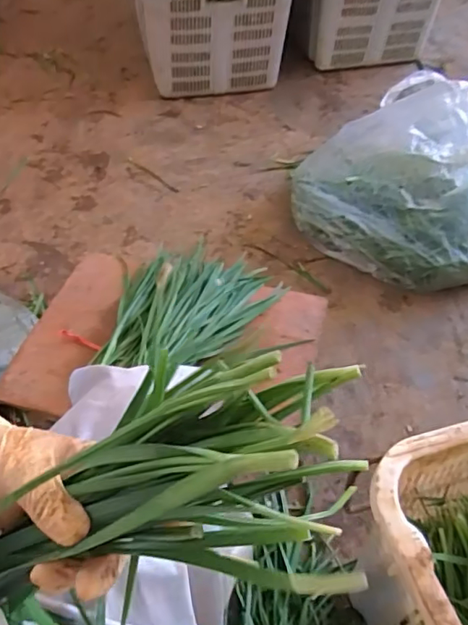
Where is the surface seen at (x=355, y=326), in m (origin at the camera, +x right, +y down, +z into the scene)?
(0.247, 0.030, 1.134)

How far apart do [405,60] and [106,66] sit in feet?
3.07

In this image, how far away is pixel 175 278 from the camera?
2.746 feet

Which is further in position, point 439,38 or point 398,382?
point 439,38

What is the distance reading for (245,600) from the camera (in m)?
0.76

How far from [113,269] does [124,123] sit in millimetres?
803

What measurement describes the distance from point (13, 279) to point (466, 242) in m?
0.94

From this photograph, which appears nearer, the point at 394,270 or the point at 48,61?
the point at 394,270

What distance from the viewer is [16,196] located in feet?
4.38

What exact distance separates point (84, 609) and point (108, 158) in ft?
4.04

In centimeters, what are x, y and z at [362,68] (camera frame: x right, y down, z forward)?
(39.2, -75.2, 175.7)

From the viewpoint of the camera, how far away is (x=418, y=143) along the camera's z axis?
114.3 centimetres

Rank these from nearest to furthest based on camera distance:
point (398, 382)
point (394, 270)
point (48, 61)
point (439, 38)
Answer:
point (398, 382)
point (394, 270)
point (48, 61)
point (439, 38)

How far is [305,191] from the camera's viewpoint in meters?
1.28

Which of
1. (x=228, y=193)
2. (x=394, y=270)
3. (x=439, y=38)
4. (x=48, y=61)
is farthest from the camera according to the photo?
(x=439, y=38)

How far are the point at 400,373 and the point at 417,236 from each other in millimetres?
278

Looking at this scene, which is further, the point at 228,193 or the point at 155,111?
the point at 155,111

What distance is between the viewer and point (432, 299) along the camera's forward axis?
3.821 ft

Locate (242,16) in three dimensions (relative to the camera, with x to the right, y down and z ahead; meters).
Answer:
(0.020, -0.777, 1.483)

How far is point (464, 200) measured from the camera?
1092 millimetres

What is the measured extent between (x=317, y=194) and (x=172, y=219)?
1.105ft

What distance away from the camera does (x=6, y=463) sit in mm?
293

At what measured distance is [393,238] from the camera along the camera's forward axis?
115.1cm
